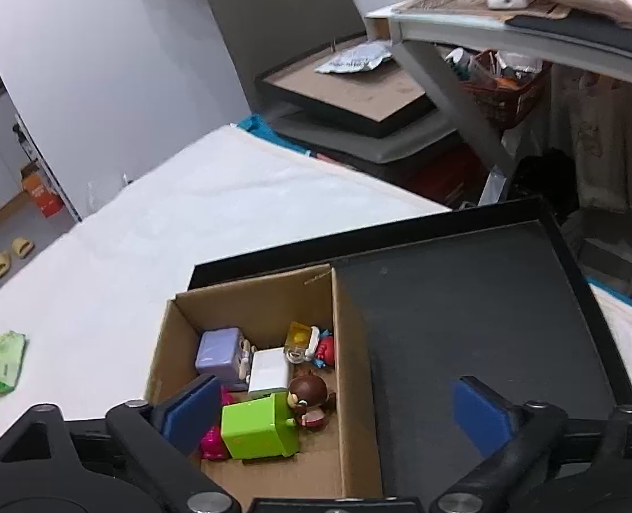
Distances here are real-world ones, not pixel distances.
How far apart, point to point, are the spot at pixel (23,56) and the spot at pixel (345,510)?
Roughly 168.1 cm.
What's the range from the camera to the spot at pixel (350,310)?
Roughly 31.9 cm.
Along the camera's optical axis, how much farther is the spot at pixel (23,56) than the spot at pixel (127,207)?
Roughly 41.5 cm.
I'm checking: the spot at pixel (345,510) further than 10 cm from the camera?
No.
